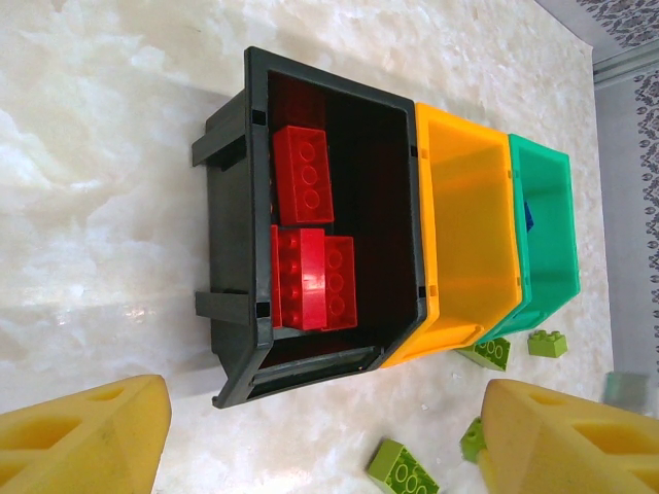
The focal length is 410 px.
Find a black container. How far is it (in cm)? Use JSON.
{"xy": [367, 122], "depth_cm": 26.3}
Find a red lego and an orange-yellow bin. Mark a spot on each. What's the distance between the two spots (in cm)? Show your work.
Red lego: at (340, 249), depth ≈ 27.9 cm
Orange-yellow bin: at (465, 174), depth ≈ 35.4 cm
Difference across the image ≈ 13.1 cm
Depth difference = 35.4 − 27.9 = 7.5 cm
Distance = √(difference across the image² + depth difference²) = √(13.1² + 7.5²) = 15.1 cm
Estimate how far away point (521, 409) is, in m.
0.077
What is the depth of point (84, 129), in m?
0.215
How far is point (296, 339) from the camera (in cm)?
27.2
